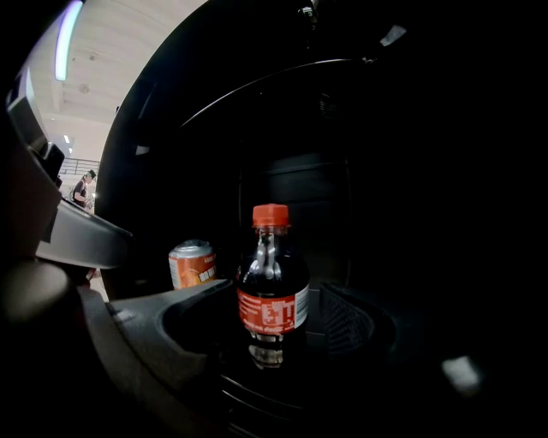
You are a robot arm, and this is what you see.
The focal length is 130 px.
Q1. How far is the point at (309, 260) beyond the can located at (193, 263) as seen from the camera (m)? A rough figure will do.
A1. The point at (309, 260) sits 0.15 meters further back.

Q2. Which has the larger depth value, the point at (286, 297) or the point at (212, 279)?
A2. That's the point at (212, 279).

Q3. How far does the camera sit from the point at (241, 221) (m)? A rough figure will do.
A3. 0.36 meters or so.

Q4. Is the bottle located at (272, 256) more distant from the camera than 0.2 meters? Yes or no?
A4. no

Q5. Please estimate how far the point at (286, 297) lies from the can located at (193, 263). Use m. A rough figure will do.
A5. I'd say 0.12 meters.

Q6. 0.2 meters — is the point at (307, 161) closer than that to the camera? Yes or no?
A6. no

